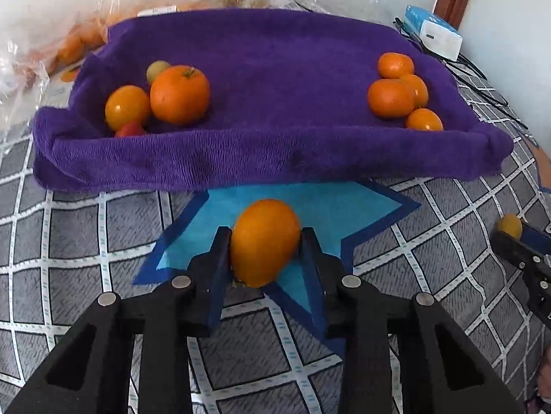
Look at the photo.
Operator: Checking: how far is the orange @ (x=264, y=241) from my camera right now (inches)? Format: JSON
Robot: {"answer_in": 4.0}
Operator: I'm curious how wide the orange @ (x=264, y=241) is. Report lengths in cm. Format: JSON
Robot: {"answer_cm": 4.0}
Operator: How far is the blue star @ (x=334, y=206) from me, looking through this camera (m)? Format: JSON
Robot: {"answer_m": 0.143}
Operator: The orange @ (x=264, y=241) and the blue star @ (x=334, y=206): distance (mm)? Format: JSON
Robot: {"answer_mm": 59}
